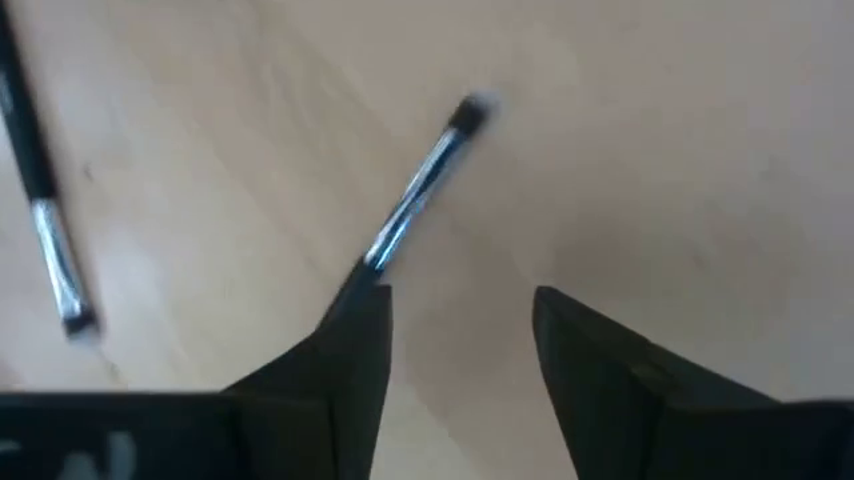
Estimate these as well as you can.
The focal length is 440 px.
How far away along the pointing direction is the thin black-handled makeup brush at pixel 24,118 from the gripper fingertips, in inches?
about 2.3 in
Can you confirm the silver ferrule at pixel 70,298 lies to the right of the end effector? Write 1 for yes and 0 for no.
0
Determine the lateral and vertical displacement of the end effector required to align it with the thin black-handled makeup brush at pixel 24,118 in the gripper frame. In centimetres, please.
left 15.0 cm, then up 4.2 cm
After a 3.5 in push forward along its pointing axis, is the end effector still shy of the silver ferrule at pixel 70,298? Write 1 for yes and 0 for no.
0
